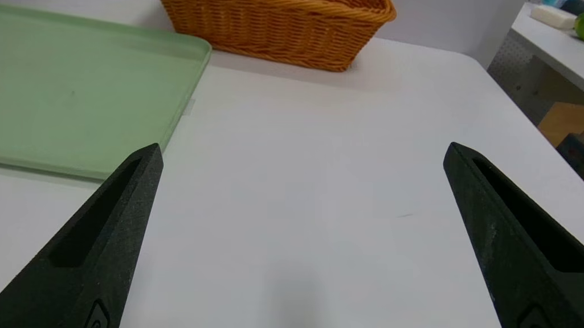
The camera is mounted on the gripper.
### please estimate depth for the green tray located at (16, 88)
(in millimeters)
Around 326 millimeters.

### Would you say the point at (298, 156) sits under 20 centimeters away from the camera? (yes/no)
No.

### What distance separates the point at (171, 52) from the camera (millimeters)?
Around 437 millimeters.

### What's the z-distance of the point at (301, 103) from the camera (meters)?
Around 0.401 meters.

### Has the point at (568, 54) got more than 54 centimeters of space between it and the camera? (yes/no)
Yes.

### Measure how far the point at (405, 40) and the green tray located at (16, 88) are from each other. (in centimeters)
Around 54.6 centimeters.

